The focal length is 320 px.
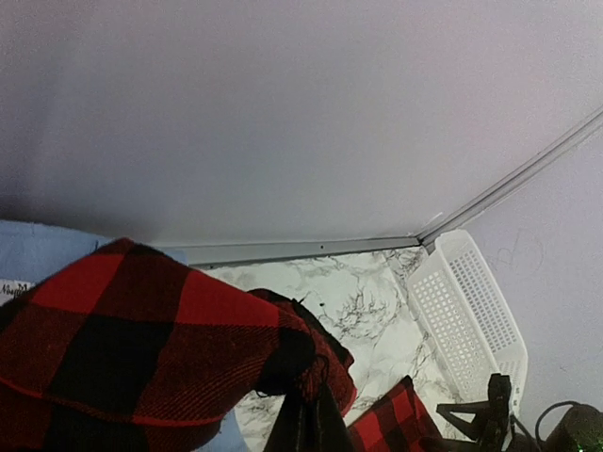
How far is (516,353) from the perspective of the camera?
58.8 cm

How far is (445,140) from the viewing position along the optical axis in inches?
13.17

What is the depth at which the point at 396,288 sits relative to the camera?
21.48 inches

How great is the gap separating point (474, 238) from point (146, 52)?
765 mm

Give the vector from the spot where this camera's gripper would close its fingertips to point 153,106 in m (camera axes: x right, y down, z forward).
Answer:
(-0.086, -0.122, 0.059)

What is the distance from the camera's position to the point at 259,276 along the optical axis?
36.8 centimetres

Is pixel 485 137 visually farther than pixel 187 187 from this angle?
Yes

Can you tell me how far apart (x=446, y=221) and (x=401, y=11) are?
64.2 centimetres

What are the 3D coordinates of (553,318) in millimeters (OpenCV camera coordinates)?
(561, 197, 557)

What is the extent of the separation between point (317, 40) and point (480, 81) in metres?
0.183

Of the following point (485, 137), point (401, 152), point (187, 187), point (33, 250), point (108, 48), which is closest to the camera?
point (108, 48)

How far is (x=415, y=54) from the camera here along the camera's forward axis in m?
0.190

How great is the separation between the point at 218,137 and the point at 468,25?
0.197 m

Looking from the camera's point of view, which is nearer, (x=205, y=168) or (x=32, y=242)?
(x=32, y=242)

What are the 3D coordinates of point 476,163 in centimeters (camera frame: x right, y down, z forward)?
(26.9, -11.0, 45.1)

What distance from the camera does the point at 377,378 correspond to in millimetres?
400

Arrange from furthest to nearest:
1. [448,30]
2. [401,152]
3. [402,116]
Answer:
[401,152] → [402,116] → [448,30]

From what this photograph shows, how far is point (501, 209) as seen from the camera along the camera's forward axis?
656mm

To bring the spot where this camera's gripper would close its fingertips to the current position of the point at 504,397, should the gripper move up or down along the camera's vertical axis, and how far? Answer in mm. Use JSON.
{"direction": "down", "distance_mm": 126}

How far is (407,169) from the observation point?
0.368 meters

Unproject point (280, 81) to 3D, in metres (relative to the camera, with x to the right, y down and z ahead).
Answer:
(-0.016, -0.091, 0.176)

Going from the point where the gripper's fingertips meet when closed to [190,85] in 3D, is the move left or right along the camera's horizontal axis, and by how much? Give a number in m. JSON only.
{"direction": "left", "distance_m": 0.064}

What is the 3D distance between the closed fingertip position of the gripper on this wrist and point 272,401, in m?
0.232

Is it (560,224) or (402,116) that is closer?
(402,116)

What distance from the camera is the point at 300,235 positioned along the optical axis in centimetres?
42.1

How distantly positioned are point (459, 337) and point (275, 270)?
34.3 cm

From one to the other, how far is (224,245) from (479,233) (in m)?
0.616
